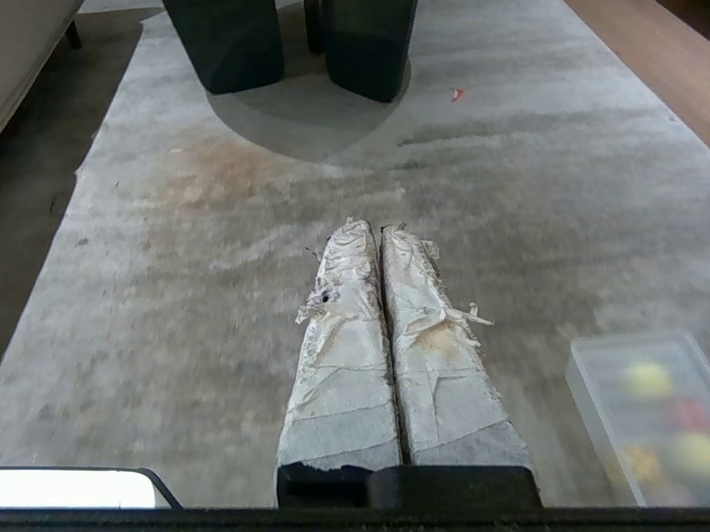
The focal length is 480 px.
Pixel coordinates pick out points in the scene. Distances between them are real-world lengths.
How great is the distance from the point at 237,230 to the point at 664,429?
80.9cm

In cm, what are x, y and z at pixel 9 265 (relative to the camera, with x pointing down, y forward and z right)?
(-0.1, 94.6, -71.8)

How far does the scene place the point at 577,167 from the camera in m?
1.09

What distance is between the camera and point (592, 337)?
0.81 meters

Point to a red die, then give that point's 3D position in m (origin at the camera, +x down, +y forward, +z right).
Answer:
(689, 416), at (0.209, 0.667, 0.463)

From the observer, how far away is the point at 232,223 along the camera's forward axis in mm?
1007

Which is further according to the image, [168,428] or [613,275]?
[613,275]

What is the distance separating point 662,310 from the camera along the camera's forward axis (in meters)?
0.84

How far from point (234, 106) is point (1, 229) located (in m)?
0.65

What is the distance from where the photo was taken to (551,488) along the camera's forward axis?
0.66 meters

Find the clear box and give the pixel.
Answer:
[589,384]

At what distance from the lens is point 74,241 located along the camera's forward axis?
98.5cm

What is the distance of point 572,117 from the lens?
1220 mm

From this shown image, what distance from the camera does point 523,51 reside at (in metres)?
1.46

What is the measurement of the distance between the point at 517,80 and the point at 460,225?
61.2 centimetres

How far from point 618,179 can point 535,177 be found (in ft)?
0.59

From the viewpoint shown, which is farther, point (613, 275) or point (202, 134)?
point (202, 134)

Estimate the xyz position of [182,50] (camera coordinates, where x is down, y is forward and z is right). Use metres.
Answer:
(-0.714, 1.542, -0.573)

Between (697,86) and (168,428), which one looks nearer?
(168,428)
